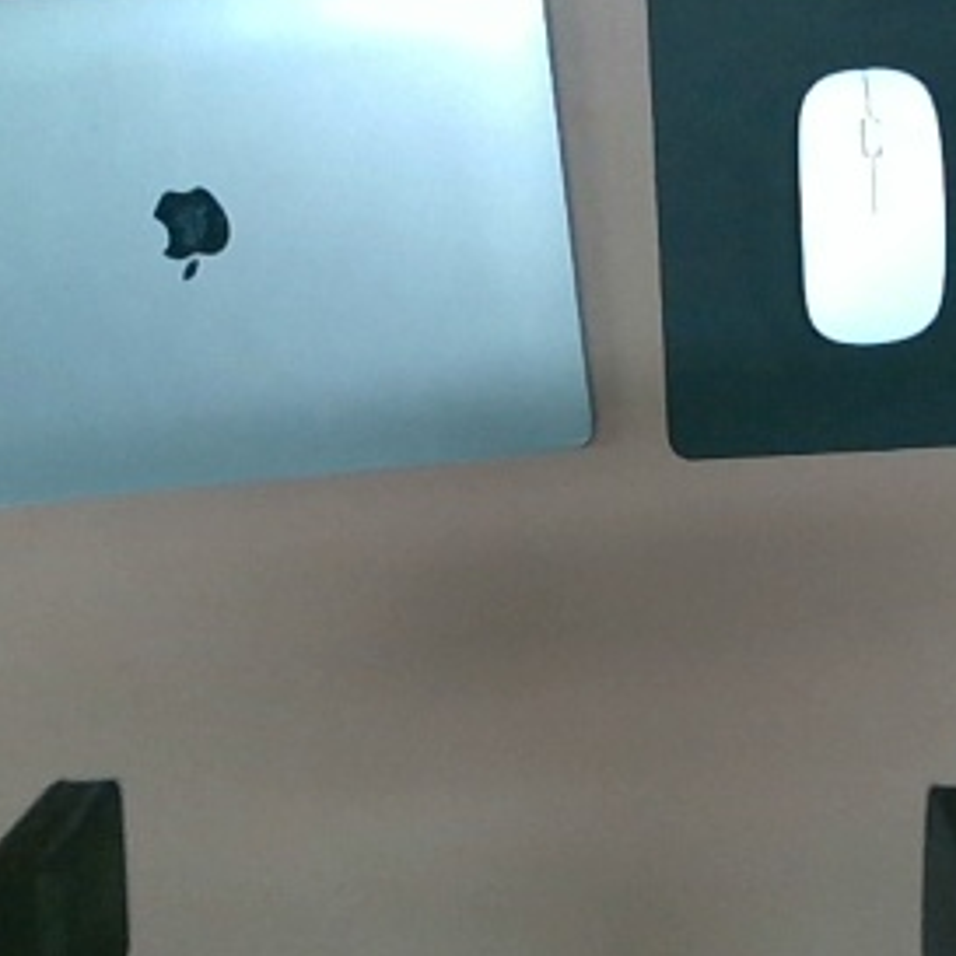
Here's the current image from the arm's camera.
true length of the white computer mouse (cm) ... 11
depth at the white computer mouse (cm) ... 56
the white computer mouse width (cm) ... 6
